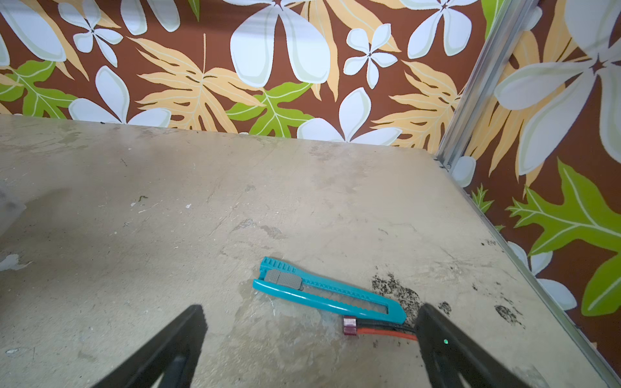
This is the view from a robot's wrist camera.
Checking alignment with the teal box cutter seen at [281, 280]: does the arm go left or right? Answer: left
21 cm forward along the gripper axis — would that still leave it short of the teal box cutter? Write 1 for yes and 0 for no. Answer: 0
